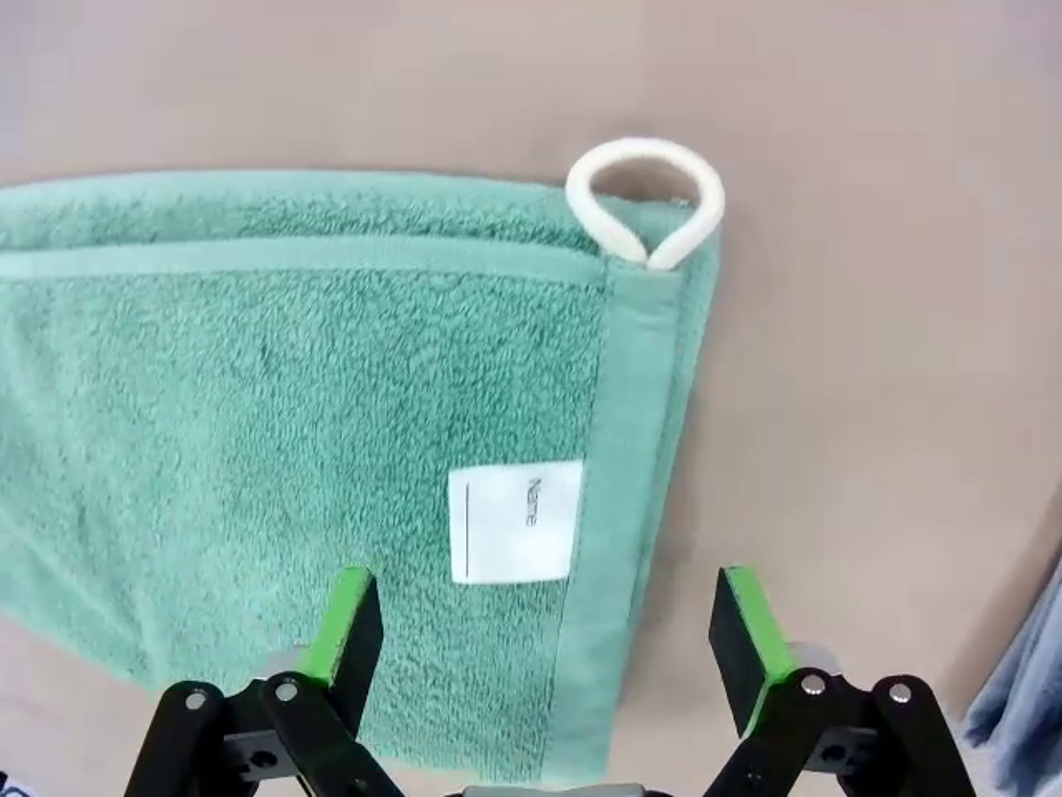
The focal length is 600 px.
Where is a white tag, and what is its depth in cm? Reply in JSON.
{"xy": [515, 513], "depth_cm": 14.6}
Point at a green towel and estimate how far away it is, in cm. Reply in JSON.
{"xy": [256, 364], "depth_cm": 13.8}
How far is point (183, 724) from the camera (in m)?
0.083
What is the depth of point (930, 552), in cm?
15.3
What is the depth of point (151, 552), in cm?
16.5
